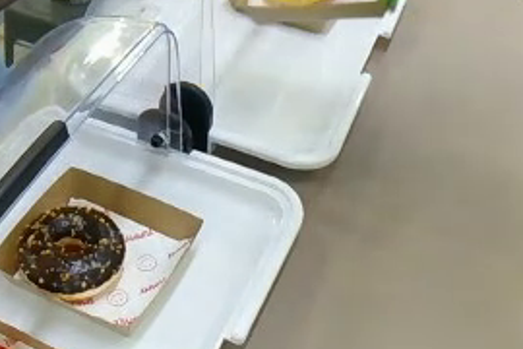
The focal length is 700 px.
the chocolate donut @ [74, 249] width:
0.09m
